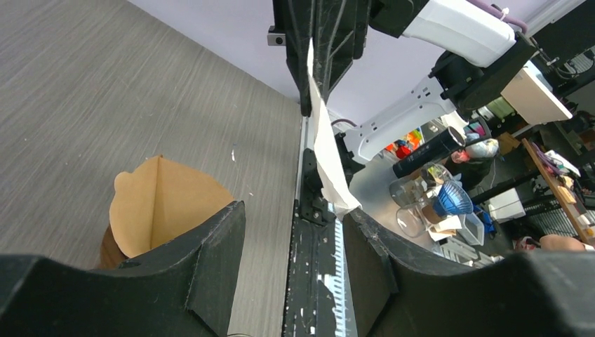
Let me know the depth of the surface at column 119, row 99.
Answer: 0.529m
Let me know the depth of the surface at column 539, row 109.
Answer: 0.967m
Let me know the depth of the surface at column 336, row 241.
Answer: 0.651m
